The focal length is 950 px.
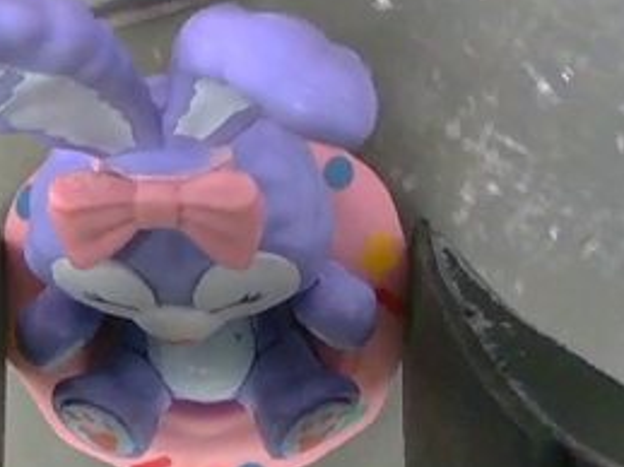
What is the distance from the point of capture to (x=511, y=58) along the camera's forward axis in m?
0.15

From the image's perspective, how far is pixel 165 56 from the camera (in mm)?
145

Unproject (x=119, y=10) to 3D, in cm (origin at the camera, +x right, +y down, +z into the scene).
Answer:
(-2.7, -3.1, 12.9)

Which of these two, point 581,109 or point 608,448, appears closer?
point 608,448

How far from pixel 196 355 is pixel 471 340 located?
4.1cm

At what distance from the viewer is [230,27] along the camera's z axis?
96 mm

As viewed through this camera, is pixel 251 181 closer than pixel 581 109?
Yes

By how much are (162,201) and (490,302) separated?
0.04m

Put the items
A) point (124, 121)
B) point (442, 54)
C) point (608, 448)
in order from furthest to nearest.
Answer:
point (442, 54) → point (124, 121) → point (608, 448)

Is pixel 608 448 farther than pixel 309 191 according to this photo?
No

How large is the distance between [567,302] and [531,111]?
0.106ft

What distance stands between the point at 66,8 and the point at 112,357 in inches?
2.24

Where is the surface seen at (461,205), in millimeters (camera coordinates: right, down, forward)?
(24, -5, 154)

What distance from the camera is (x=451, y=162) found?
0.15m

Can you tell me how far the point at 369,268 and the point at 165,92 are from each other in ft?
0.14

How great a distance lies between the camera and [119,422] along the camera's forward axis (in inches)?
4.97

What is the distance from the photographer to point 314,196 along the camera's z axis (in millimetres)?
114

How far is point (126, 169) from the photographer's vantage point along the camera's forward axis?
0.10m

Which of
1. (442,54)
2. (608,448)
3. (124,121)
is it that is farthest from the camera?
(442,54)

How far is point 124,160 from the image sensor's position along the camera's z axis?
10.5 centimetres

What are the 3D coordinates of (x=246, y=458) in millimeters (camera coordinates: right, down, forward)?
(-10, 32, 141)

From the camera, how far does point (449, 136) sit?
151 mm

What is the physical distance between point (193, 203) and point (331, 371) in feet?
0.13
